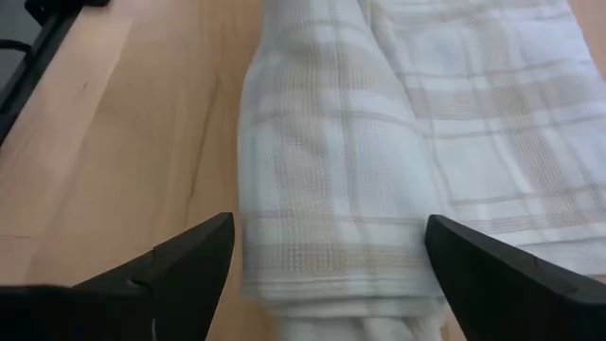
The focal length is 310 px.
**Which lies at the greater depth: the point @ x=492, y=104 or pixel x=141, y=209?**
the point @ x=492, y=104

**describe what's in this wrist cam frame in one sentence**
A close-up of a pale checked cloth, part of it bunched up between two dark gripper fingers and part lying flat on a light wood-look surface.

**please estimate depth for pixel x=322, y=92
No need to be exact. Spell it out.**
thirteen centimetres

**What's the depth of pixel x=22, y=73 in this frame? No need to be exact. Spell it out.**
twenty centimetres

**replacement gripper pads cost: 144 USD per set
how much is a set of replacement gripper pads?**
144 USD

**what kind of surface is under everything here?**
light brown wood-look surface

